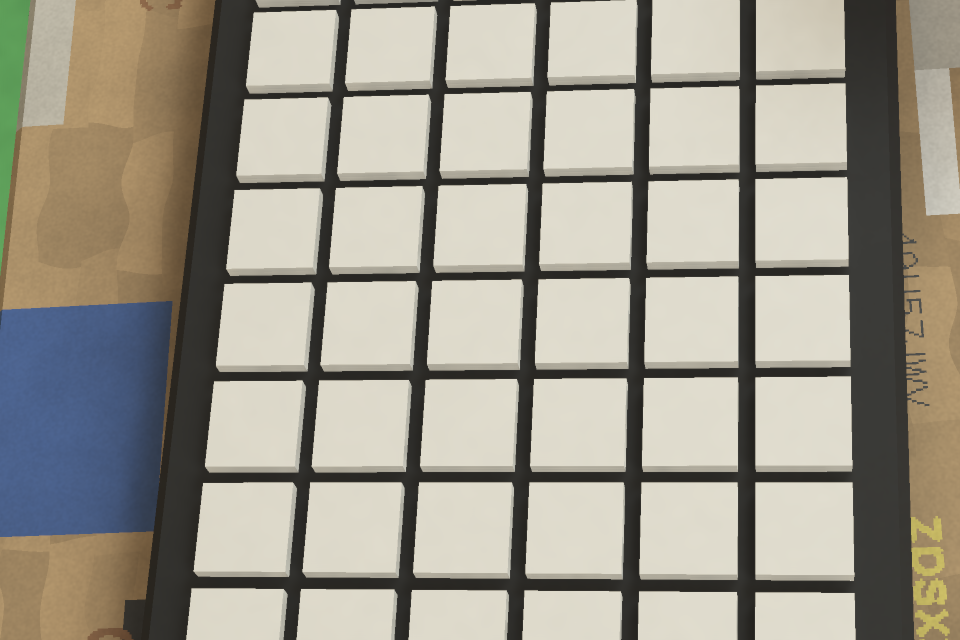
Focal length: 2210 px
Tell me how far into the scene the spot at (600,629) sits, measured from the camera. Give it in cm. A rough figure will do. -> 36
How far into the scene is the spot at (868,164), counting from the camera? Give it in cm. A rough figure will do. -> 39
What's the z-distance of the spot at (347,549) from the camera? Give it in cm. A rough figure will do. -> 37
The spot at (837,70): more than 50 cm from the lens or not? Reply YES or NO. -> NO
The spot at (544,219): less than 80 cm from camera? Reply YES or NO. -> YES
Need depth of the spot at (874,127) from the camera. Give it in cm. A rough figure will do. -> 40
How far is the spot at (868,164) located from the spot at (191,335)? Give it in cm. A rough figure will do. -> 12
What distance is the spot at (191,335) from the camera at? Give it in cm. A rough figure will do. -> 40
